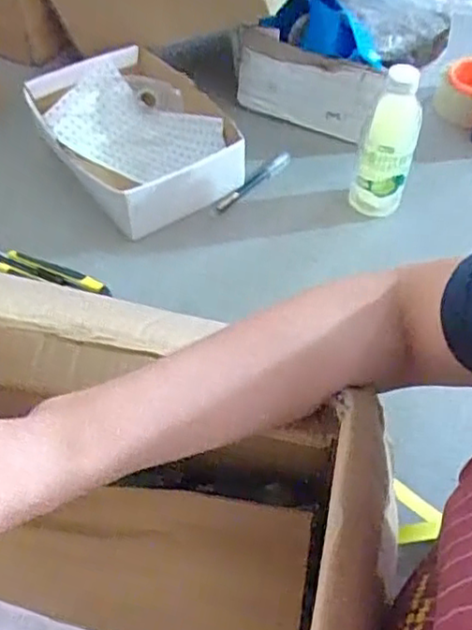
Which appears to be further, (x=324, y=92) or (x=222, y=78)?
(x=222, y=78)

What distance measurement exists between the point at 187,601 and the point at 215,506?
6.3cm

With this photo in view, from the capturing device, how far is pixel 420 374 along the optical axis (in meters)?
0.398

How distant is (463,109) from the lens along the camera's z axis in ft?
2.789

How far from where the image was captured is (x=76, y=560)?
0.416 metres

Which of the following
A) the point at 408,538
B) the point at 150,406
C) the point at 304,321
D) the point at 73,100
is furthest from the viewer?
the point at 73,100

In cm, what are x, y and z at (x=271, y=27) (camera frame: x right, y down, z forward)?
(4.3, -33.9, 80.3)

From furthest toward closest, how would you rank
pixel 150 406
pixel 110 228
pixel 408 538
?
pixel 110 228 → pixel 408 538 → pixel 150 406

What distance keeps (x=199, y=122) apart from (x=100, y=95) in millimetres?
133

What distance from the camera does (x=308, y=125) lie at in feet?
2.812

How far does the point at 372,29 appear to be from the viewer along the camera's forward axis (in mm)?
863

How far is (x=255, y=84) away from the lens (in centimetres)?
85.0

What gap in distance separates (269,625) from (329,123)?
0.629 m

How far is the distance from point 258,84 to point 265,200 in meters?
0.170

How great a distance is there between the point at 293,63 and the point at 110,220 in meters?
0.289

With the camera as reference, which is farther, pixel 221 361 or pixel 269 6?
pixel 269 6

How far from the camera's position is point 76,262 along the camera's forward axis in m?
0.737

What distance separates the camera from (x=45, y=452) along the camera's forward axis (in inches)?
11.90

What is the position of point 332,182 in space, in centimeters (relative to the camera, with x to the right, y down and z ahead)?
(12.1, -16.3, 82.0)

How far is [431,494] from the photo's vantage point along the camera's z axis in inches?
27.05

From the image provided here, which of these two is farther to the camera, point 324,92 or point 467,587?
point 324,92

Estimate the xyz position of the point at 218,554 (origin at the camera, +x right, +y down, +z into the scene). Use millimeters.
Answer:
(-11, 158, 422)
